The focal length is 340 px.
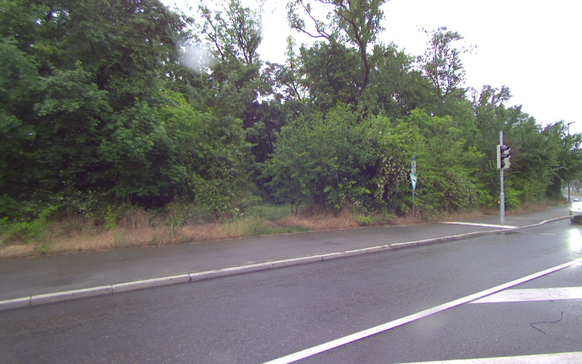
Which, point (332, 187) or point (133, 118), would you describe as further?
point (332, 187)

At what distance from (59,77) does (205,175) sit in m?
5.45

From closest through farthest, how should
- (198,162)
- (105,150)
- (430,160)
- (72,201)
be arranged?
(105,150) < (72,201) < (198,162) < (430,160)

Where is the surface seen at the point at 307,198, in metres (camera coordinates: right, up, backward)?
(0.78, -0.71, -15.31)

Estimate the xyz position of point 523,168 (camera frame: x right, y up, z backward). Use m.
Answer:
(15.71, 0.89, -22.65)

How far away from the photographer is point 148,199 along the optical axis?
12840mm

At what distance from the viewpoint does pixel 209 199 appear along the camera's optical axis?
39.4ft

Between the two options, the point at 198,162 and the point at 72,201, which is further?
the point at 198,162

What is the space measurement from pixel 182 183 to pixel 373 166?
7.64 metres

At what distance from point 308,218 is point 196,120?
5464 mm

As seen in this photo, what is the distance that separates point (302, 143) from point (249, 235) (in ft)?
14.1

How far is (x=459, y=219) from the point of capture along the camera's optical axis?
49.5 feet

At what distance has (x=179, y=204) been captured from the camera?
1174 cm

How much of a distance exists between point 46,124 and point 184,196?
4.39 metres

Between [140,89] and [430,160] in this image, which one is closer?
[140,89]

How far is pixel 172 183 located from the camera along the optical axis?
11.8m

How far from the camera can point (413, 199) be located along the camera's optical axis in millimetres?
15296

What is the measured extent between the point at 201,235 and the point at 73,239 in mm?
3304

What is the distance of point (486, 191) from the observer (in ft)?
66.5

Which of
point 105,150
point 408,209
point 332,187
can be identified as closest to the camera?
point 105,150

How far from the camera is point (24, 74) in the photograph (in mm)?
9083

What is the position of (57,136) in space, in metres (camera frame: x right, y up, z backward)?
(-8.19, 1.53, -12.12)

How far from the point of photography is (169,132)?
11.5m
